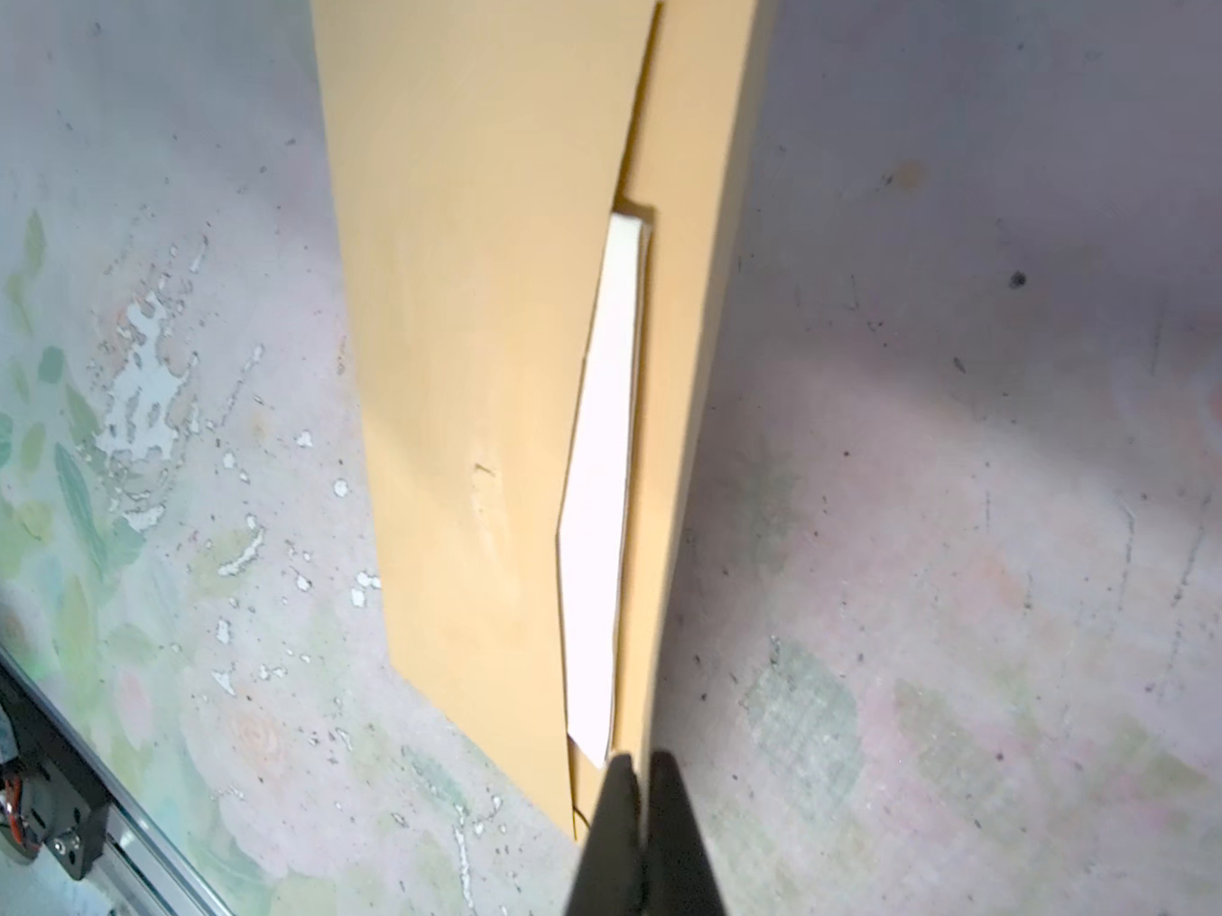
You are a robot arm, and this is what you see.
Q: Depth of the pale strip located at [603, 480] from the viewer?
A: 11.9 centimetres
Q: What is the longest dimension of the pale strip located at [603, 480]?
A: 11.7 centimetres
